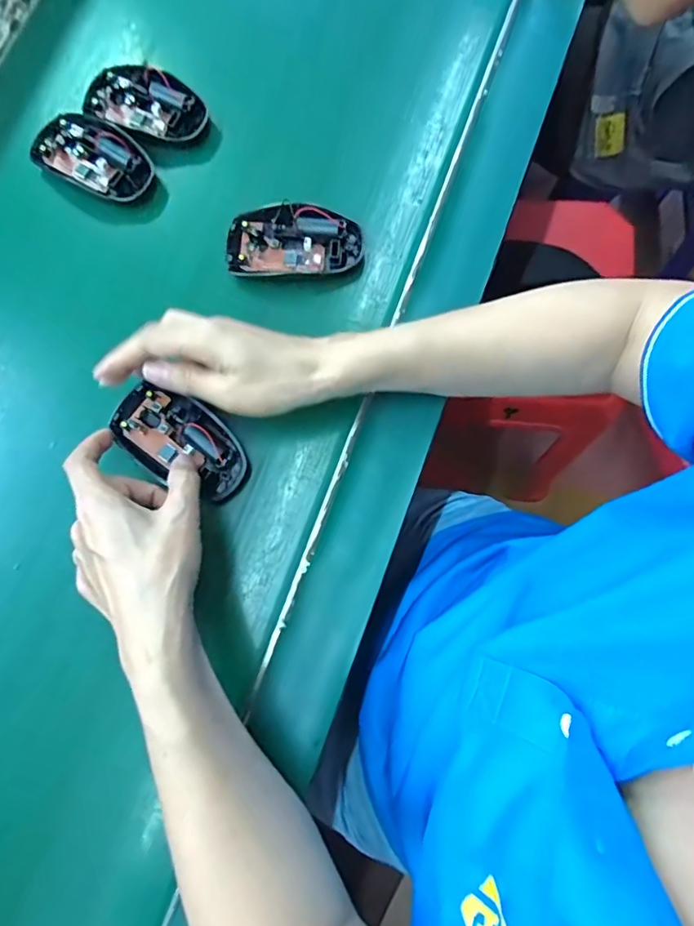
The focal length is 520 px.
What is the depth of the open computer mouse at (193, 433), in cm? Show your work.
Endpoints: (125, 397), (241, 490)
True size ≈ 10.6 cm
Size in pixels = √((241 - 125)² + (490 - 397)²) = 149 px
Distance from the camera = focal length · true size / size in pixels = 520 · 10.6 / 149 = 37.0 cm
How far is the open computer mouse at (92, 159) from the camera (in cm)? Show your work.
Endpoints: (40, 131), (153, 186)
True size ≈ 10.2 cm
Size in pixels = √((153 - 40)² + (186 - 131)²) = 126 px
Distance from the camera = focal length · true size / size in pixels = 520 · 10.2 / 126 = 42.1 cm
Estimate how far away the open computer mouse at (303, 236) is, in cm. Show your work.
Endpoints: (226, 241), (363, 238)
True size ≈ 10.4 cm
Size in pixels = √((363 - 226)² + (241 - 238)²) = 137 px
Distance from the camera = focal length · true size / size in pixels = 520 · 10.4 / 137 = 39.5 cm
